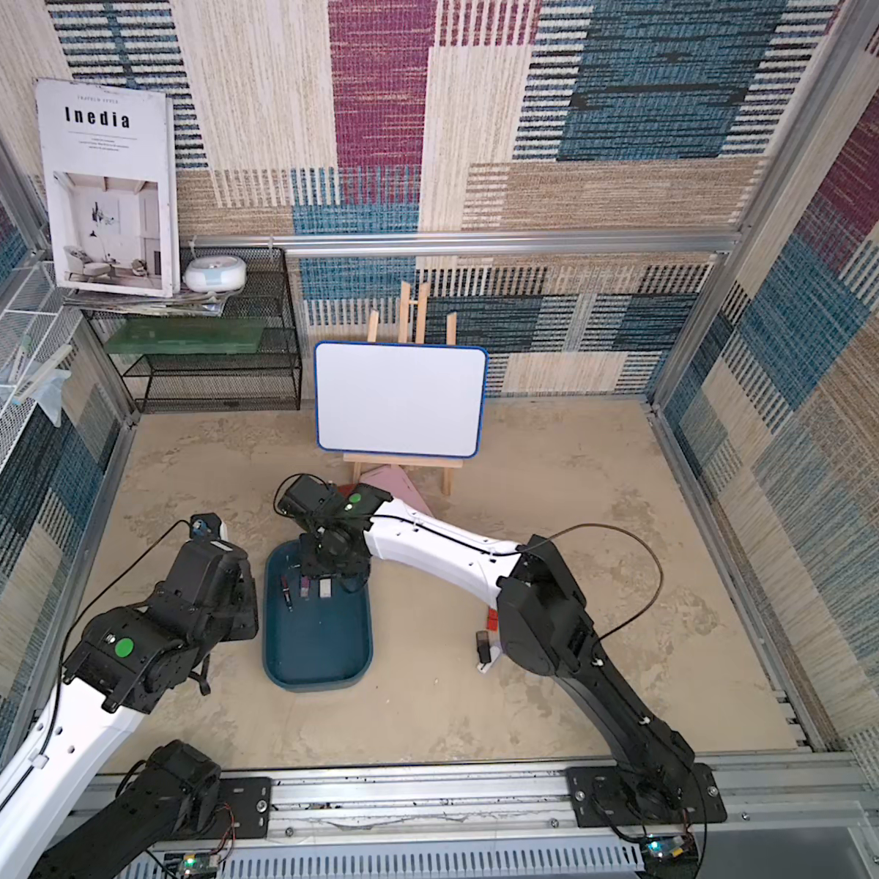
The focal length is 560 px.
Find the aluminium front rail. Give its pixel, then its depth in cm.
(381, 825), 73.8 cm
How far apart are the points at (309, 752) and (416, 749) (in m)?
0.15
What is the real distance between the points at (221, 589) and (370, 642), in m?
0.36
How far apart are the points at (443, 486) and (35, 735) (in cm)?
76.9
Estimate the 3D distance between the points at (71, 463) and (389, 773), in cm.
78.5
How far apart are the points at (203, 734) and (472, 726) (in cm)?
39.7
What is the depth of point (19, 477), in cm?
89.4
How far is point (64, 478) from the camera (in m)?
1.03
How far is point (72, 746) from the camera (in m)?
0.43
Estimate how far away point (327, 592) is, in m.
0.94
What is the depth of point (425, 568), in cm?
64.4
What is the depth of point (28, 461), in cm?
91.9
